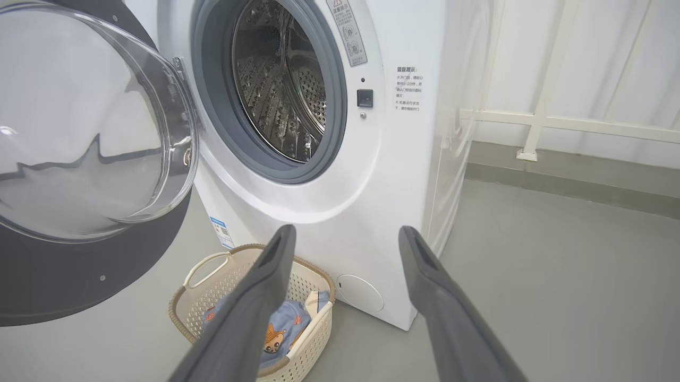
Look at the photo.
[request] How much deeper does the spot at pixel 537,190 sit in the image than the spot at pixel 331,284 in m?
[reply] 0.460 meters
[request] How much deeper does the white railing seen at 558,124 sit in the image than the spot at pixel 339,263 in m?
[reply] 0.411 meters
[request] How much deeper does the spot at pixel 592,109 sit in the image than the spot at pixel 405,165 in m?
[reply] 0.545 meters
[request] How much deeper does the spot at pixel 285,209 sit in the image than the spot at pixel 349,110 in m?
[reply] 0.186 meters
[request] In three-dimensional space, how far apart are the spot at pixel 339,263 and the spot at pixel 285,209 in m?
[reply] 0.158 meters
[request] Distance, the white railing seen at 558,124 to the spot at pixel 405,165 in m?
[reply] 0.972 meters
